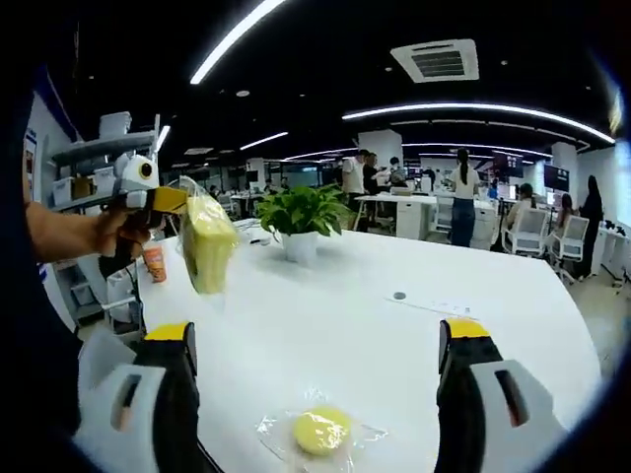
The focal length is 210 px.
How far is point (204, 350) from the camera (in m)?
0.354
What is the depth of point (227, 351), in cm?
36.1
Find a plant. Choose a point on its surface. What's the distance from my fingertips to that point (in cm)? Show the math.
Where the fingertips would meet: pixel (334, 317), depth: about 12.8 cm
Plant: pixel (303, 209), depth: about 76.5 cm
Forward = object depth - fingertip depth = 76.5 - 12.8 = 63.7 cm
Right of the fingertips: about -6.4 cm
Down from the fingertips: about -14.2 cm
Distance = sqrt(forward^2 + right^2 + down^2) = sqrt(63.7^2 + (-6.4)^2 + (-14.2)^2) = 65.6 cm
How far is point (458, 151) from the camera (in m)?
1.984
